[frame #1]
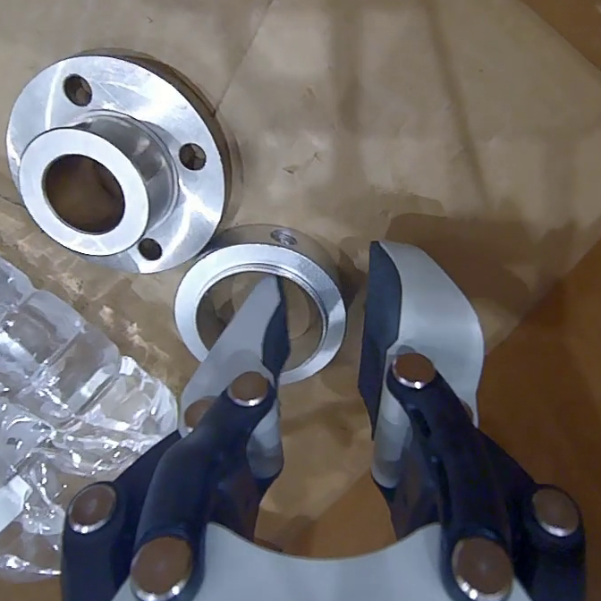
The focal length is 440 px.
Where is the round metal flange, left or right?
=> Left.
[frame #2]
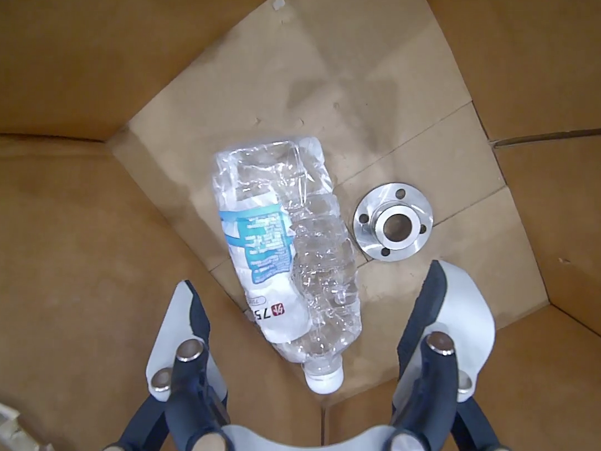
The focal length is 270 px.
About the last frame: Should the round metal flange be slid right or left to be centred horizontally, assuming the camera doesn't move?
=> Left.
